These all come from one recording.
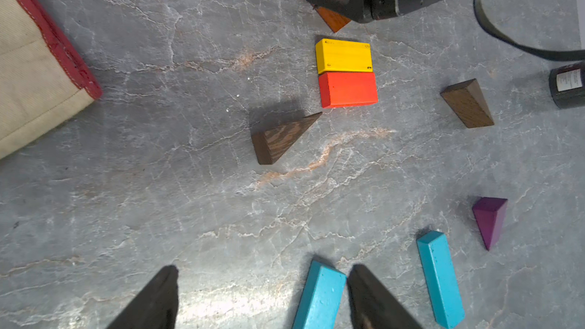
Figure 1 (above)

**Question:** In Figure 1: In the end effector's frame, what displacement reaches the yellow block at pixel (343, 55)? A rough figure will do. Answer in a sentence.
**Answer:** I'd say 8 cm right, 5 cm up and 19 cm forward.

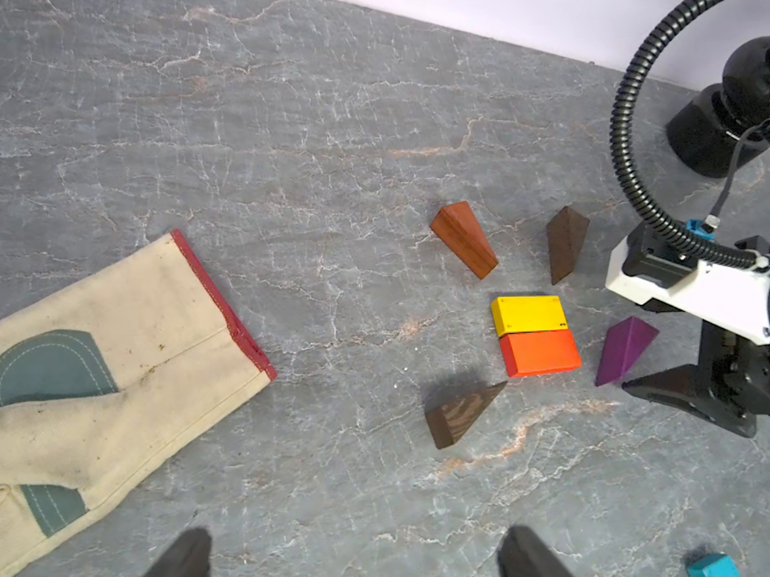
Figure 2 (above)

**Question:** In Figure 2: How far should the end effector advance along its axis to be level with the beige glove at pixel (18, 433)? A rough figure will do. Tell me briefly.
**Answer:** Approximately 13 cm.

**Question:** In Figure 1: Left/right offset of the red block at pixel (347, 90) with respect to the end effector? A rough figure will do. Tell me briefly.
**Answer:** For the red block at pixel (347, 90): 9 cm right.

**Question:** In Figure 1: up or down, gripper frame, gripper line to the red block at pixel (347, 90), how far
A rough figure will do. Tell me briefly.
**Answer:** Should be 2 cm up.

